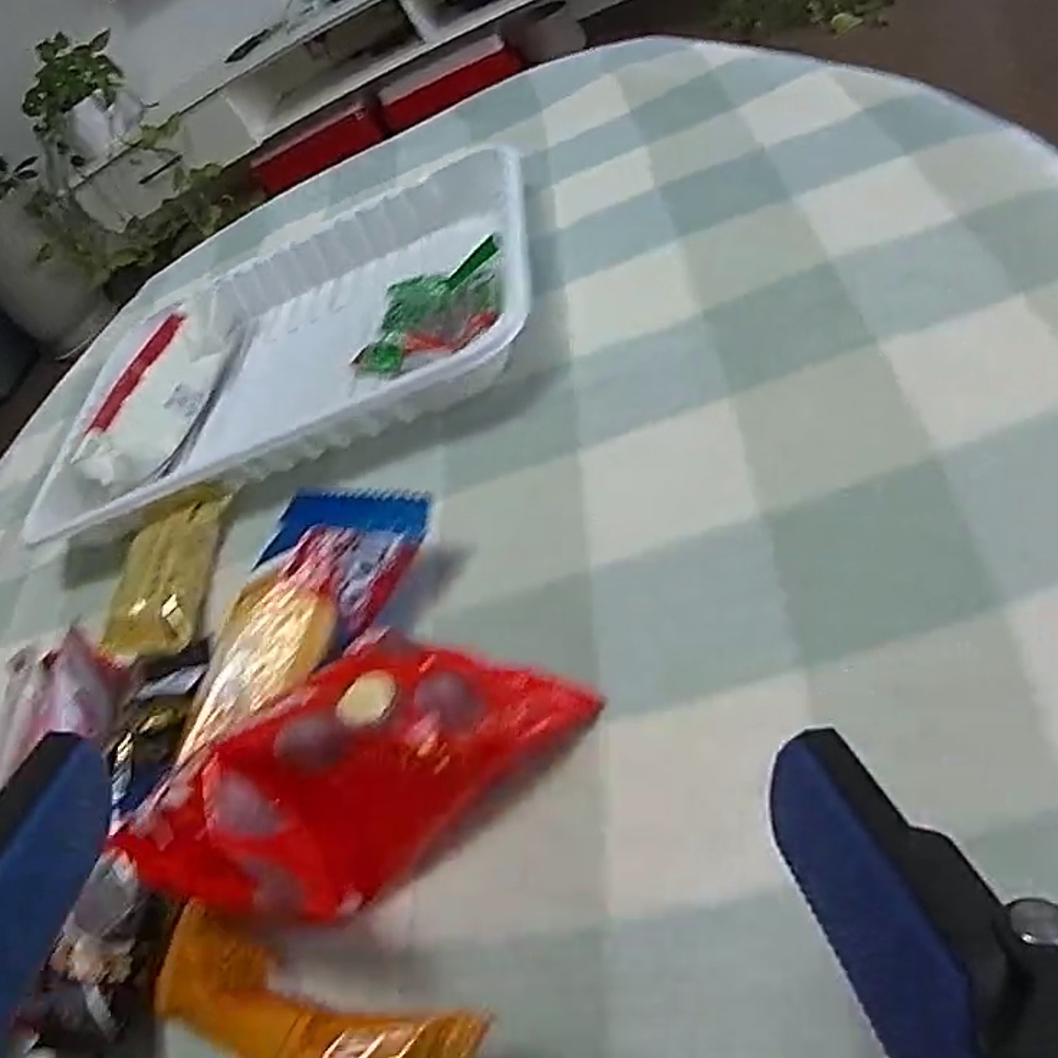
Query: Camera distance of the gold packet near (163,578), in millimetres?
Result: 335 millimetres
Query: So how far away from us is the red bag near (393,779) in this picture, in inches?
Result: 8.0 inches
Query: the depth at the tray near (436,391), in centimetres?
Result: 34.0 centimetres
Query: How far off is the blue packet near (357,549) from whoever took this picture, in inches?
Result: 10.8 inches
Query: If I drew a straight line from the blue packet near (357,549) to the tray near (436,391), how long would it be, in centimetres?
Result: 9.0 centimetres
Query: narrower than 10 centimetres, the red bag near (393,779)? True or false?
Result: true
